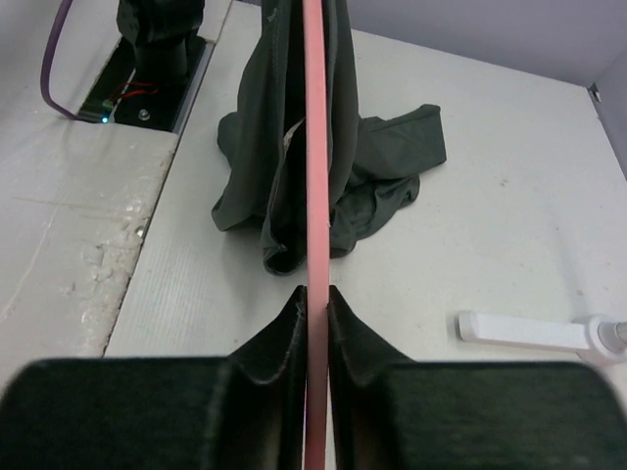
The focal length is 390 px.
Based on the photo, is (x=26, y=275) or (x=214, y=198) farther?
(x=214, y=198)

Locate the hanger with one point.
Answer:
(314, 147)

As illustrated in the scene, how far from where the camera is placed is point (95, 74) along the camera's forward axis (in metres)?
0.51

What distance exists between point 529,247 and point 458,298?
14.8 cm

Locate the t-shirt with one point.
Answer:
(284,147)

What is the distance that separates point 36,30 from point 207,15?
0.24 meters

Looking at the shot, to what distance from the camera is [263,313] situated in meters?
0.40

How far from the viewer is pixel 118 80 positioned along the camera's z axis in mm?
506

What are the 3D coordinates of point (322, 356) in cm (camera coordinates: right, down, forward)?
(0.0, 3.6, 11.9)

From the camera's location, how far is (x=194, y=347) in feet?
1.20

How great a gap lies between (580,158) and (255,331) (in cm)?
61.4

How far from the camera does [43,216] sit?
0.39 metres

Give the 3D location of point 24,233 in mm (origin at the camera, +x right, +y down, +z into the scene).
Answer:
(-298, -8, 381)

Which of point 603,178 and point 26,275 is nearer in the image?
point 26,275

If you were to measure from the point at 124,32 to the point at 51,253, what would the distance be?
266mm

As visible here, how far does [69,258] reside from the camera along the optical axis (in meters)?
0.38

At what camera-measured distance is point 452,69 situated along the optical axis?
69.8cm

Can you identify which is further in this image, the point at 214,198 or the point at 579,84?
the point at 579,84

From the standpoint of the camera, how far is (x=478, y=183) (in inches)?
22.10
